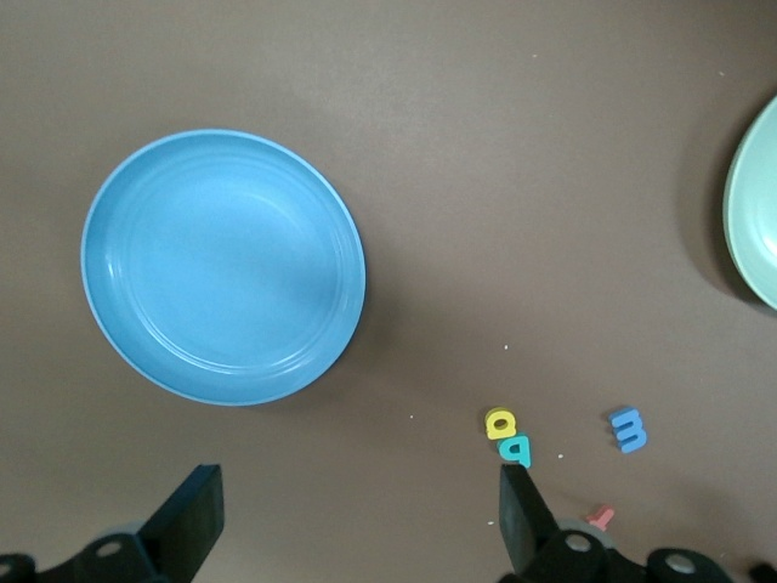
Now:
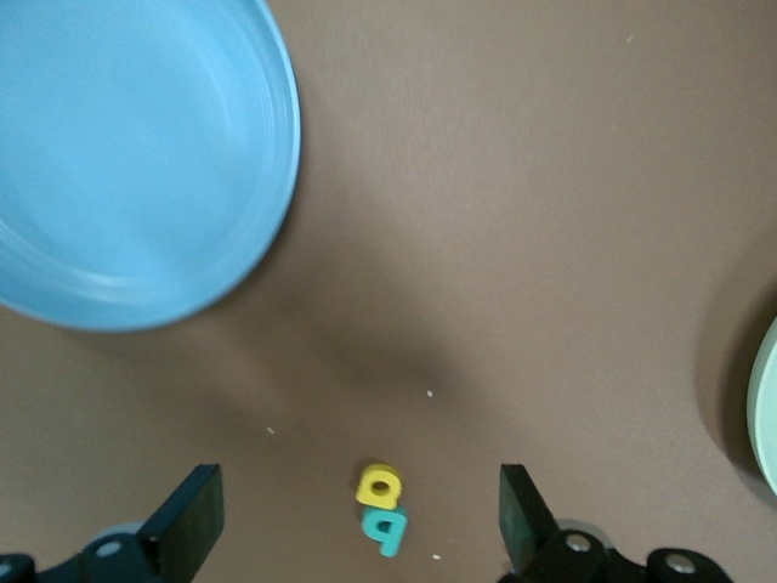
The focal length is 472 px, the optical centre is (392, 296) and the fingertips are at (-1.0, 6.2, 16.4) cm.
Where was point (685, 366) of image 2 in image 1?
[677, 250]
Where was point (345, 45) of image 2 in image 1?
[352, 151]
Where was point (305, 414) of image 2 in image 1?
[430, 397]
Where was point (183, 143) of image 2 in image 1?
[281, 260]
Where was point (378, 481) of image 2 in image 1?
[497, 420]
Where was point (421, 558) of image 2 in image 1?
[551, 460]
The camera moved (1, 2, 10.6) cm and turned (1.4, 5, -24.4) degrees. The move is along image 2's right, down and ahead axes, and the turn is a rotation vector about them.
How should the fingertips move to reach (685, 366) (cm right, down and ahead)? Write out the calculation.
Match in image 1: (677, 250)
Lens distortion: small
With the camera's turn undone = (677, 250) rotated by (-1.4, -5, 24.4) degrees = (616, 371)
Shift in x = 616 - 685 = -69 px
Pixels from centre = 616 - 392 = 224 px
Depth = (focal length * move right - pixels from centre * move ahead) / shift = (472 * 1 - 224 * 10.6) / (-69) = (472 - 2374.4) / (-69) = -1902.4 / (-69) = 27.6 cm
Right of the camera: about 17.4 cm
Down from the camera: about 4.1 cm
Offset = (right, down, depth) - fingertips = (17.4, 4.1, 27.6) - (-1.0, 6.2, 16.4) = (18.4, -2.1, 11.2) cm
Between the fingers? no
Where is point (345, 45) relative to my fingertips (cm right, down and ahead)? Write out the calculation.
Match in image 1: (352, 151)
Lens distortion: small
With the camera's turn undone = (352, 151) rotated by (-1.4, -5, 24.4) degrees = (373, 150)
Shift in y = 150 - 45 = 105 px
Pixels from centre = 150 - 296 = -146 px
Depth = (focal length * move down - pixels from centre * move ahead) / shift = (472 * 2 - (-146) * 10.6) / 105 = (944 - (-1547.6)) / 105 = 2491.6 / 105 = 23.7 cm
Right of the camera = (x - centre x) * depth / focal length = (345 - 392) * 23.7 / 472 = -2.4 cm
Down from the camera = (y - centre y) * depth / focal length = (45 - 296) * 23.7 / 472 = -12.6 cm
Offset = (right, down, depth) - fingertips = (-2.4, -12.6, 23.7) - (-1.0, 6.2, 16.4) = (-1.4, -18.8, 7.3) cm
Between the fingers? no
